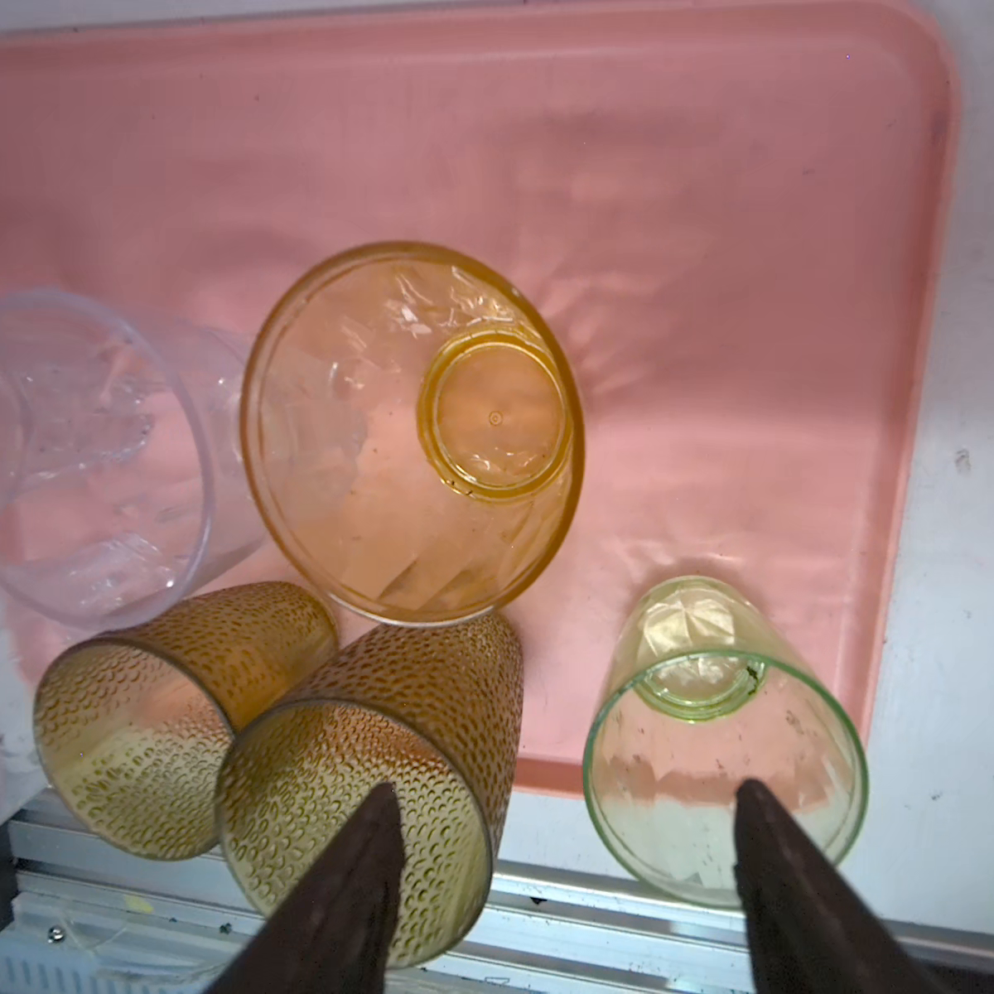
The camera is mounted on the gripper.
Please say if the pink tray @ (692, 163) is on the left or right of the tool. right
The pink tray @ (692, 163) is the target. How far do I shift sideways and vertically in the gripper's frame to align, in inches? right 1.7 / up 3.9
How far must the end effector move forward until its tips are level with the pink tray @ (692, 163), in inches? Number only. 6.3
